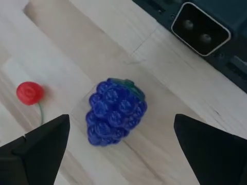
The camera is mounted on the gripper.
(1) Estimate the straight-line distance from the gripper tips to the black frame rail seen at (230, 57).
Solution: Right now, the black frame rail seen at (230, 57) is 128 mm from the gripper tips.
